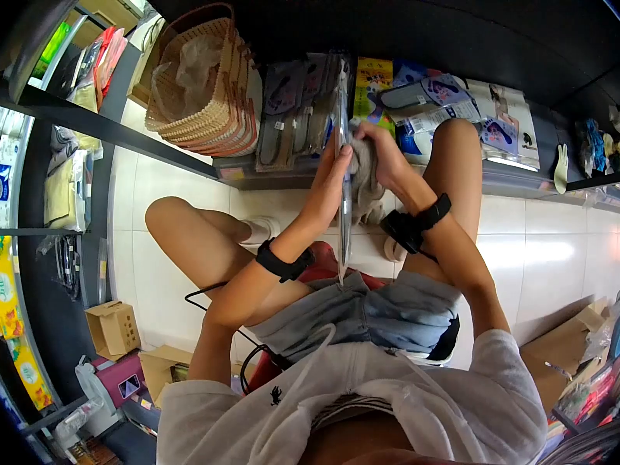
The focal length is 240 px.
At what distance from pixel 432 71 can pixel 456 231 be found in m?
0.498

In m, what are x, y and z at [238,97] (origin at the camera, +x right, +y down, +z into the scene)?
(-0.143, -0.261, 0.398)

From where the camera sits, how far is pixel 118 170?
0.945 meters

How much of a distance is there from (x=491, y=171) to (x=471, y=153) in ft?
1.109

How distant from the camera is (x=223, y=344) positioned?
0.277m

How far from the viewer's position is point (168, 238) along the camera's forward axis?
34.1 cm

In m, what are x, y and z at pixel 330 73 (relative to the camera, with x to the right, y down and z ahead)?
(0.045, -0.384, 0.483)

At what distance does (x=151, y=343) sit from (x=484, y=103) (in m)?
1.660

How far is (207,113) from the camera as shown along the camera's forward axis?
1.135 feet

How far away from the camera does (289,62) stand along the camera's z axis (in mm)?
526

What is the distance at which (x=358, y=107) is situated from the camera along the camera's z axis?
1.624 ft

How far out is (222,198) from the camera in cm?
89.7

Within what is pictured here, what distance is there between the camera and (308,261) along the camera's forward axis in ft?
1.186

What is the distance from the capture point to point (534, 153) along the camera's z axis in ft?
1.446

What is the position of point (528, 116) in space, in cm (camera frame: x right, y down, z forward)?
(67.2, -36.1, 43.4)

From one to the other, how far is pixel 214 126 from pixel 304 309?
36.8cm

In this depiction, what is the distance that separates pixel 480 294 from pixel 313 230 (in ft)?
0.813
